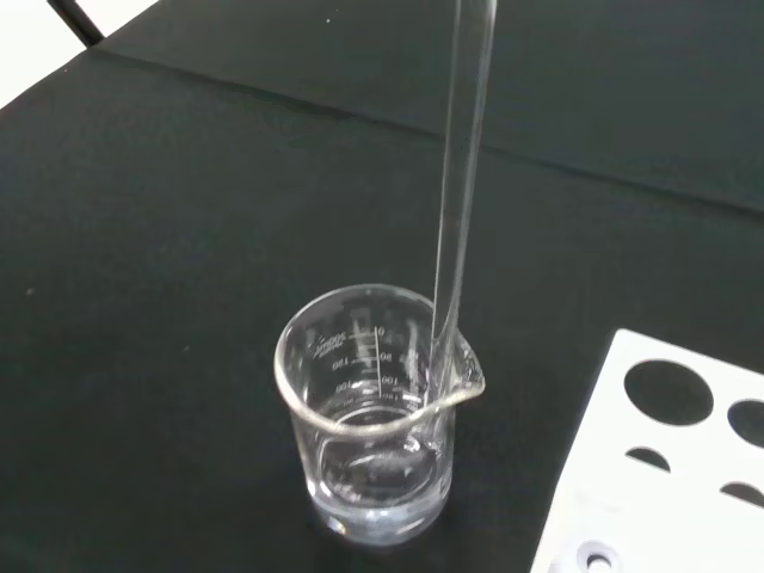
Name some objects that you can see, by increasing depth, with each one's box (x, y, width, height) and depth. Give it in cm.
- clear glass beaker: [275, 285, 210, 261]; 23.7 cm
- white rack with holes: [531, 331, 233, 242]; 23.8 cm

